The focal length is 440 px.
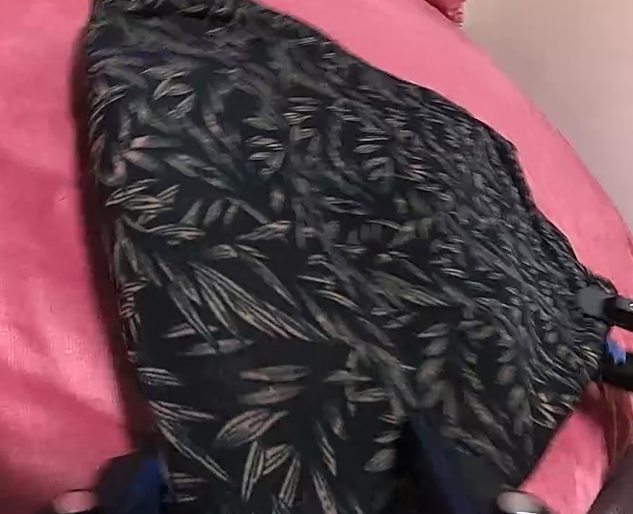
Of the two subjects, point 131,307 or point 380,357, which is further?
point 380,357

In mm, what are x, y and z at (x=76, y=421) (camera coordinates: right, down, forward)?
(-48, 32, 75)

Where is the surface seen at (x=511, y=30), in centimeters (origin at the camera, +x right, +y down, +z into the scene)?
(99.4, -118.3, 189.7)

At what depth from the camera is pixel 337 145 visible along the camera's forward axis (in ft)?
0.602

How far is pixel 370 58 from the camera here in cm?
34.4

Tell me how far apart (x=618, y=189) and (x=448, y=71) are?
147.2 centimetres

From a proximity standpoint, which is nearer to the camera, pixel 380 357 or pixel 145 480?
pixel 145 480

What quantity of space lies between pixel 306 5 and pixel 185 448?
390 millimetres

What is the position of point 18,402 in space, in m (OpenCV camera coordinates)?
(-0.059, 0.027, 0.070)

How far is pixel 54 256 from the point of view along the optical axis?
0.310 feet

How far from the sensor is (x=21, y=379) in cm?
7.3

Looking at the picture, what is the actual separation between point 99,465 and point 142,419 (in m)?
0.015

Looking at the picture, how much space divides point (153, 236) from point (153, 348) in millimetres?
30

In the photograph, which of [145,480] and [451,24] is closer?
[145,480]

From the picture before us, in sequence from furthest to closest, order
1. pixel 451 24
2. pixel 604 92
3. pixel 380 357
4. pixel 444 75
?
pixel 604 92 → pixel 451 24 → pixel 444 75 → pixel 380 357

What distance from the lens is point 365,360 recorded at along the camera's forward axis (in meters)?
0.119

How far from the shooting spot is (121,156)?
4.46 inches

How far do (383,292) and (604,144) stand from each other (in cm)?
194.5

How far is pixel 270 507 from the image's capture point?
0.086m

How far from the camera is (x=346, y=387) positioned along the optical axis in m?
0.111

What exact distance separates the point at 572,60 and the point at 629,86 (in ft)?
0.993

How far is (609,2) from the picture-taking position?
4.763ft

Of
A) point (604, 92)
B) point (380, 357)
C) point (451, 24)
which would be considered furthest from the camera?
point (604, 92)
